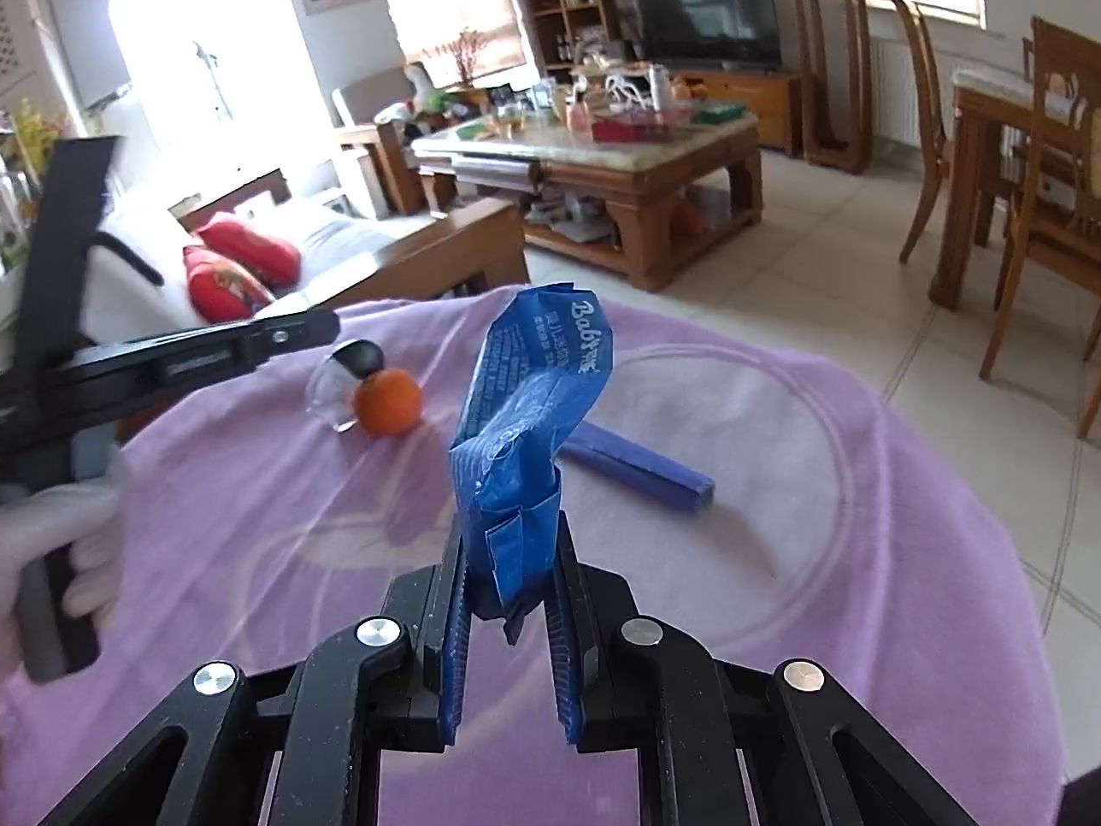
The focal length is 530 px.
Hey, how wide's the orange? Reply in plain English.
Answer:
To fit around the orange, the fingers should spread 3.7 cm.
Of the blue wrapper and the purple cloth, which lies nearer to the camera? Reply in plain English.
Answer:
Checking the blue wrapper against the purple cloth, the one with less depth is the blue wrapper.
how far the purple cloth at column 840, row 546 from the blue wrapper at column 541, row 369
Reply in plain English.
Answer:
Measured point to point, the purple cloth at column 840, row 546 and the blue wrapper at column 541, row 369 are 15.3 cm apart.
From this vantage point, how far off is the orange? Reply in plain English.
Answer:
From the viewpoint of this photo, the orange is 27.9 cm away.
